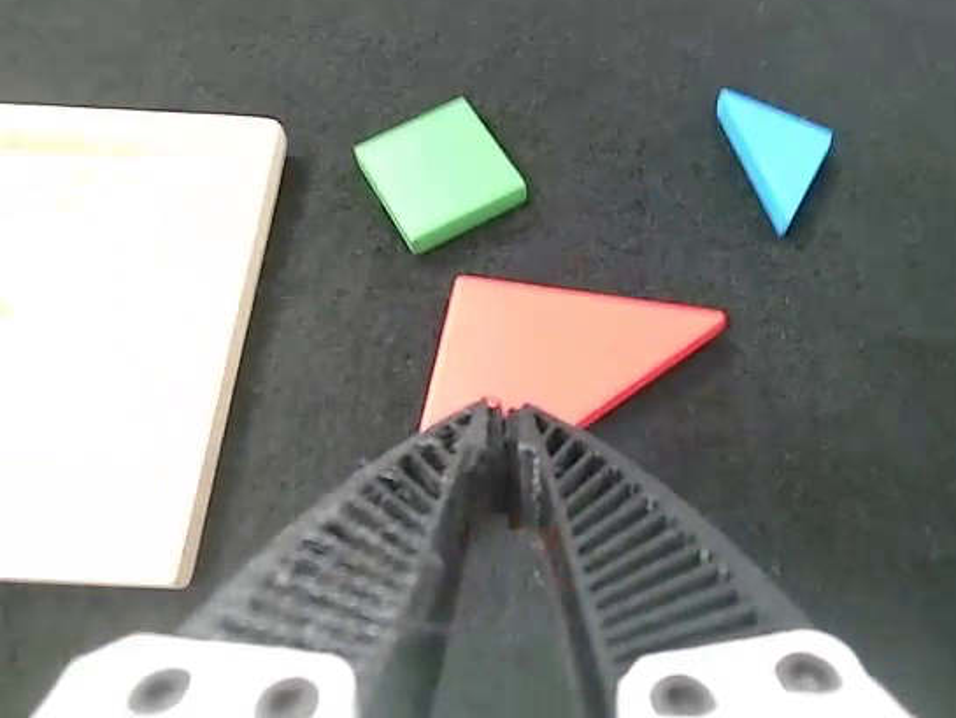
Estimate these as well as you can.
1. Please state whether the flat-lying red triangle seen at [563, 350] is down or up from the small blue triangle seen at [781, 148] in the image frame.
down
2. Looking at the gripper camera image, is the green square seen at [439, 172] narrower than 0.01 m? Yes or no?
no
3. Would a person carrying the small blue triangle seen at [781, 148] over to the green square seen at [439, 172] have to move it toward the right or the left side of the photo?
left
